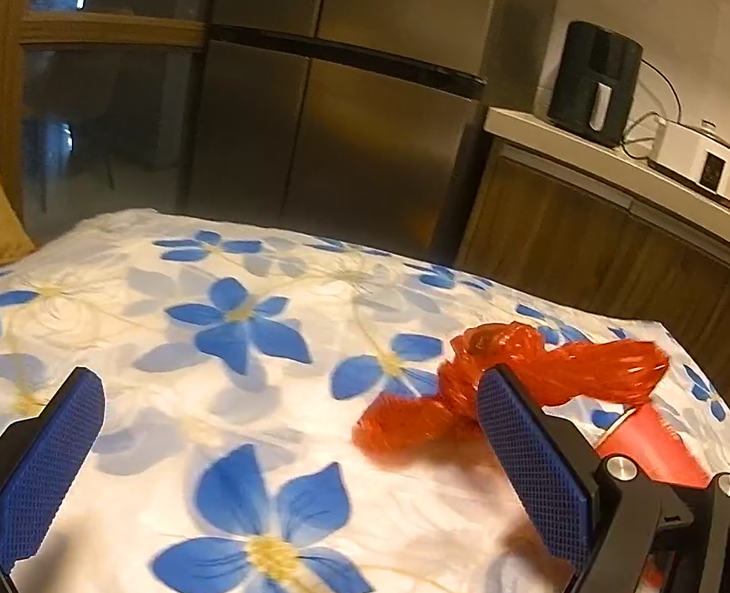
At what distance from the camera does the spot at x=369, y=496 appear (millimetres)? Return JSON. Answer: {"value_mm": 214}
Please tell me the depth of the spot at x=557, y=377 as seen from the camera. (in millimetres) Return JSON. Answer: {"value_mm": 206}
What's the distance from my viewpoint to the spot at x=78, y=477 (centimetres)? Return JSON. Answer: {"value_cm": 15.9}
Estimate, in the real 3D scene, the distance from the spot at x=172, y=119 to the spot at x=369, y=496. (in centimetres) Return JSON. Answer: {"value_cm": 121.5}
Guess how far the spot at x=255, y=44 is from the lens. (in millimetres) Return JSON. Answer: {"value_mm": 931}
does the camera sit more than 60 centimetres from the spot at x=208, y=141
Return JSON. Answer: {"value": true}
